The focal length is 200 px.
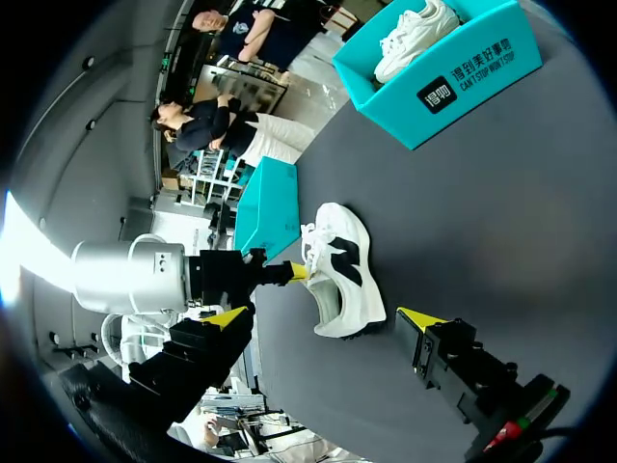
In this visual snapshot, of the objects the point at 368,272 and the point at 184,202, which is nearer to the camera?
the point at 368,272

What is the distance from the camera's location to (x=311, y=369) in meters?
0.48

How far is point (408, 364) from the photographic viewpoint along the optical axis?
0.27 meters

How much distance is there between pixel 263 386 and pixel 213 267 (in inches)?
35.69

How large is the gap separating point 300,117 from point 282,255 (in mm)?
3134

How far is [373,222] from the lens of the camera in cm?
39.2

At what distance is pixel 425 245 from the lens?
292 millimetres

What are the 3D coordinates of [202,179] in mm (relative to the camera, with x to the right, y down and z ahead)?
(-2494, -1189, 3536)

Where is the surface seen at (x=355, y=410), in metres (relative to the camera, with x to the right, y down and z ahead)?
(0.071, 0.388, 0.328)

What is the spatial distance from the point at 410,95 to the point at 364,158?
0.723ft

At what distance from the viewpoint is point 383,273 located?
355mm

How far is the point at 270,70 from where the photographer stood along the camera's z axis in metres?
3.87

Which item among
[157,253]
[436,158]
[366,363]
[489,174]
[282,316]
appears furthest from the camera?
[282,316]

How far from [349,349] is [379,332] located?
96 mm

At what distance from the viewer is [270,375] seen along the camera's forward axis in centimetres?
71.6

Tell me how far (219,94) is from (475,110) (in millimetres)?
5736

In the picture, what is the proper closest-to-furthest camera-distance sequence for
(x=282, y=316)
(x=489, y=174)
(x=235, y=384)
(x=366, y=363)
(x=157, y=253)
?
1. (x=157, y=253)
2. (x=489, y=174)
3. (x=366, y=363)
4. (x=282, y=316)
5. (x=235, y=384)

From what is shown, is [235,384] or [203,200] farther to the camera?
[203,200]

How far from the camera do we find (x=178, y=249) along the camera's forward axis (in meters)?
0.21

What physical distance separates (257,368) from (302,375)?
514 millimetres

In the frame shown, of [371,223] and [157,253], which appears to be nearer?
[157,253]

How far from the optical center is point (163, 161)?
11.578 feet

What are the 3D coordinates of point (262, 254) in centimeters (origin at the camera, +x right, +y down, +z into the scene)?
(-8.3, 2.3, 26.6)
